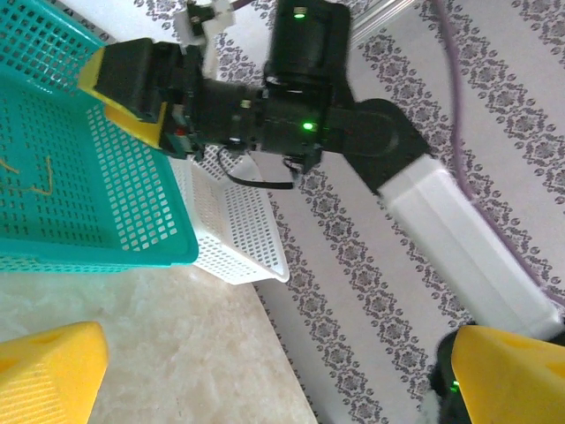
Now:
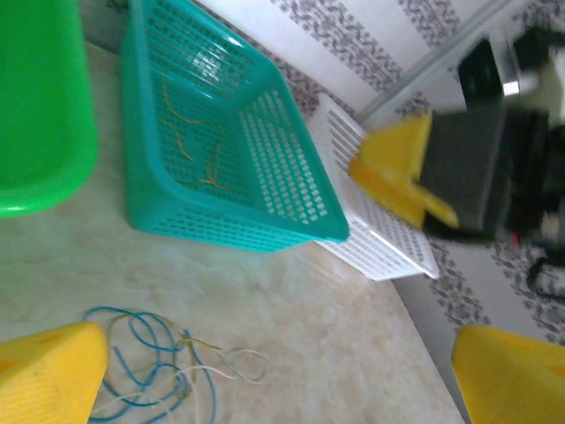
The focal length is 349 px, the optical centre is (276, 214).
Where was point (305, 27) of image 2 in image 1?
[165, 26]
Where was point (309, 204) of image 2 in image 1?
[159, 221]
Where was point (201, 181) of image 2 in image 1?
[31, 197]
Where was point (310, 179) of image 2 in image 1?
[161, 195]
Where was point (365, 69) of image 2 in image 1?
[231, 74]
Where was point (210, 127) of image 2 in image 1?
[47, 129]
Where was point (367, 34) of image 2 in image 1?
[231, 42]
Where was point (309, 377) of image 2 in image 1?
[155, 399]
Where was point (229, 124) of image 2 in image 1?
[73, 124]
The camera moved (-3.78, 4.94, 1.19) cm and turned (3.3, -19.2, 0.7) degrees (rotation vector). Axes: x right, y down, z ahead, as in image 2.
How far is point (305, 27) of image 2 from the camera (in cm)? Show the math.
Match in image 1: (165, 26)
Lens distortion: small
With the camera's turn undone = (165, 26) rotated by (-3.3, 19.2, -0.7) degrees = (285, 60)
Disparity in y = 60 - 27 = 33 px
Pixels from centre = 60 - 214 = -154 px
Depth = (focal length * move down - pixels from centre * move ahead) / disparity = (349 * 4.94 - (-154) * 1.19) / 33 = (1724.06 - (-183.26)) / 33 = 1907.32 / 33 = 57.8 cm
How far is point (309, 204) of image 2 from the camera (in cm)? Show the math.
Match in image 1: (159, 221)
Lens distortion: small
With the camera's turn undone = (159, 221) rotated by (-3.3, 19.2, -0.7) degrees = (280, 241)
Disparity in y = 241 - 204 = 37 px
Pixels from centre = 241 - 214 = 27 px
Depth = (focal length * move down - pixels from centre * move ahead) / disparity = (349 * 4.94 - 27 * 1.19) / 37 = (1724.06 - 32.13) / 37 = 1691.93 / 37 = 45.7 cm
